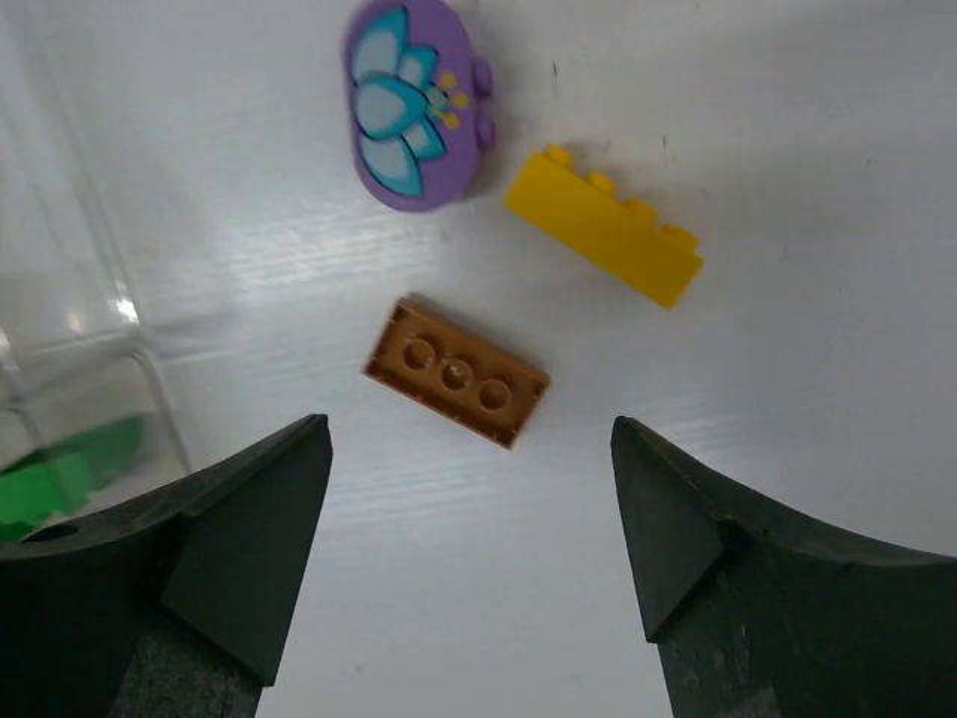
<question>Measure the long yellow brick near (x=603, y=244) for me, longest side. I need it in millimeters. Just the number.</question>
<answer>64</answer>
<question>Which of the loose orange-brown rectangular brick near (x=456, y=370) and the pale blue flower is at the greater distance from the camera?</question>
<answer>loose orange-brown rectangular brick</answer>
<question>Width of the long yellow brick near (x=603, y=244) please. I need it in millimeters. Just the number.</question>
<answer>21</answer>
